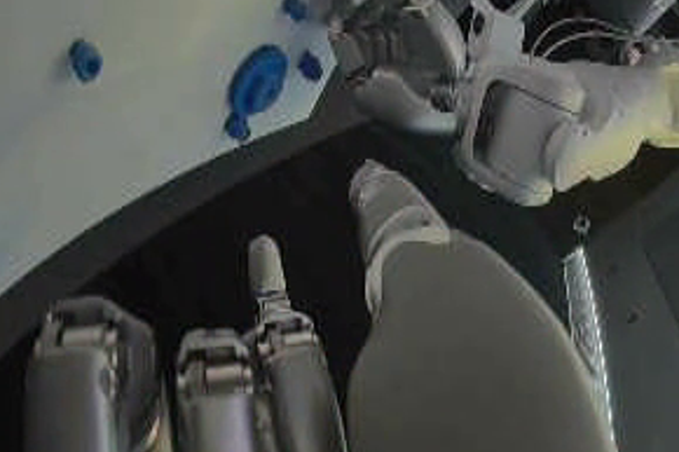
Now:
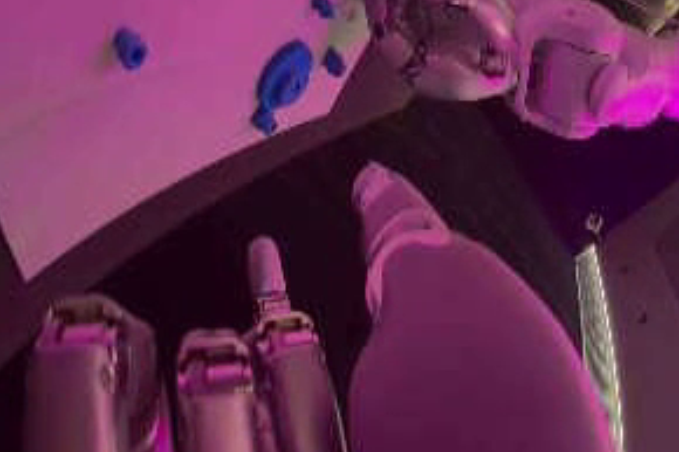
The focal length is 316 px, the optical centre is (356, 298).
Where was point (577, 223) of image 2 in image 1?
[563, 225]
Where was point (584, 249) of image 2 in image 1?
[571, 251]
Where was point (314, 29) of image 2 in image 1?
[287, 32]
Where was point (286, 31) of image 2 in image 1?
[256, 35]
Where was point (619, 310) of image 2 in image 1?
[608, 311]
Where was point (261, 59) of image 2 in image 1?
[231, 64]
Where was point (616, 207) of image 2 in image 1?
[603, 208]
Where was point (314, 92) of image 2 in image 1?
[290, 97]
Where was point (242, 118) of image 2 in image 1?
[215, 125]
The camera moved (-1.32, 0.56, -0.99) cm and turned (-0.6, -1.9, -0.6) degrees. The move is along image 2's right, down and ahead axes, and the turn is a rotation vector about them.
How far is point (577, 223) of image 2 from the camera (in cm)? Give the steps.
Match in image 1: (563, 225)
Lens distortion: too large to triangulate
Estimated depth ≈ 229.0 cm
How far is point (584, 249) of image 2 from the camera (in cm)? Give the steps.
Match in image 1: (571, 251)
Lens distortion: too large to triangulate
Estimated depth ≈ 236.1 cm
